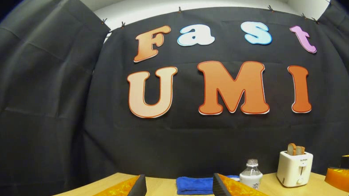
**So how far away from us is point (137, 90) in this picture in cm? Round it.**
87

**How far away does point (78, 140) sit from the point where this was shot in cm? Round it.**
75

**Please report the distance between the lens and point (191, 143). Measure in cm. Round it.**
69

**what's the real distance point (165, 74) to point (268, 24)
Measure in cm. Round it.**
89

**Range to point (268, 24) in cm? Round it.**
74

